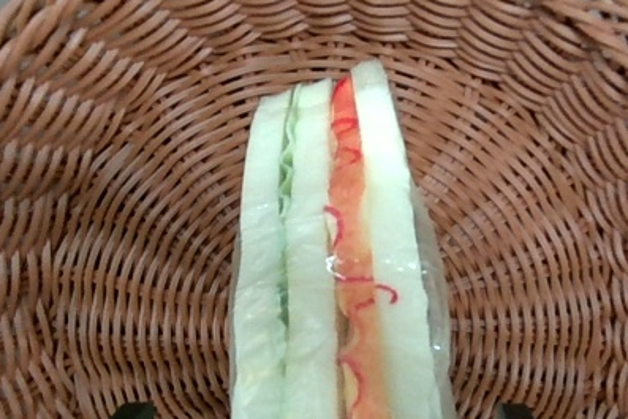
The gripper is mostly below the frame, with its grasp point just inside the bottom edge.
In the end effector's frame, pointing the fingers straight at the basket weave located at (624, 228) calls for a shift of 10.3 cm to the right and 3.9 cm up.
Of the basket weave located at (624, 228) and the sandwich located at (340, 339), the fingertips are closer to the sandwich.
